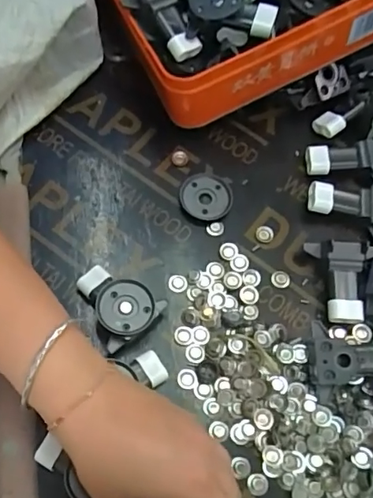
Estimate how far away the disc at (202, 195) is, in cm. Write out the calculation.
Edge pixels: (178, 198), (232, 198)
True size ~ 4.5 cm
Apparent size = 232 - 178 = 54 px
Focal length ~ 500 px
Distance = focal length * true size / apparent size = 500 * 4.5 / 54 = 41.7 cm
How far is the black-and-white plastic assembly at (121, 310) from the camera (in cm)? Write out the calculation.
Edge pixels: (93, 266), (139, 338)
True size ~ 6.5 cm
Apparent size = sqrt((139 - 93)**2 + (338 - 266)**2) = 85 px
Distance = focal length * true size / apparent size = 500 * 6.5 / 85 = 38.2 cm
